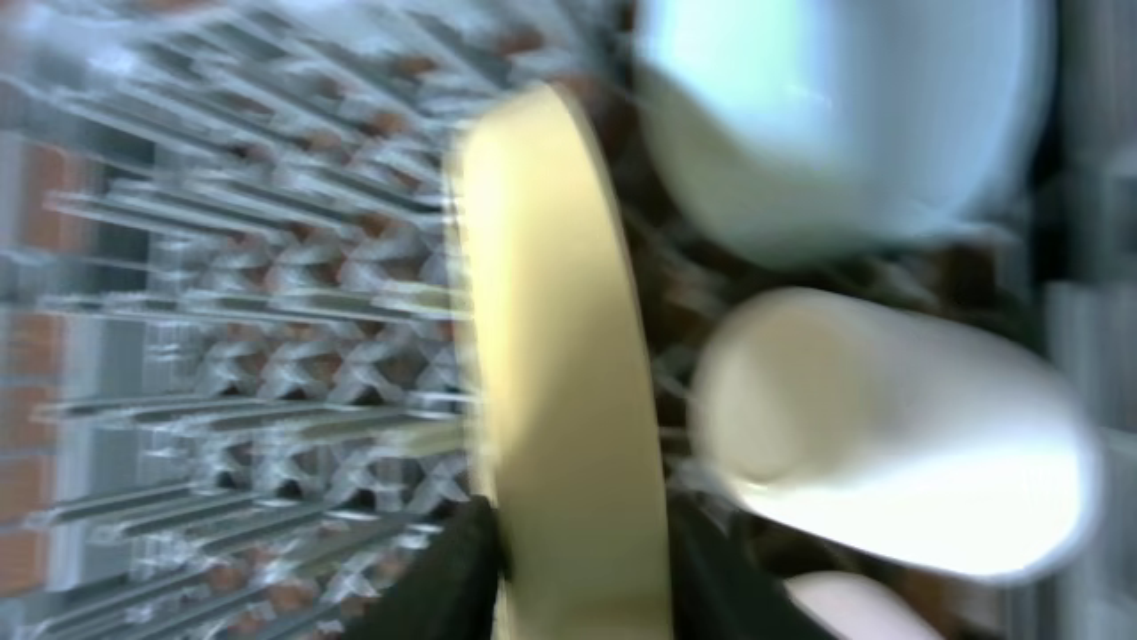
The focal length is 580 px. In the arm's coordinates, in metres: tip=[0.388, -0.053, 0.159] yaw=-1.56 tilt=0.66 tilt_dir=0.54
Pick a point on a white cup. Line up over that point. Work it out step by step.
White cup: at (894, 434)
Spot straight below the gripper: (566, 525)
Gap right in the image ≈ 0.056 m
Gap up in the image ≈ 0.012 m
Image right, in the arm's axes = (cos(yaw), sin(yaw)) = (cos(-1.56), sin(-1.56)) = (0.011, -1.000)
Image up, in the arm's axes = (-sin(yaw), cos(yaw)) = (1.000, 0.011)
Move = gap right × image right + gap up × image up = 0.056 × (0.011, -1.000) + 0.012 × (1.000, 0.011) = (0.013, -0.056) m
Goal = tip + move = (0.388, -0.053) + (0.013, -0.056) = (0.401, -0.109) m
Distance to move = √(0.013² + (-0.056)²) = 0.057 m
Lined up already (within 0.02 m)? 0.057 ≥ 0.02, so no
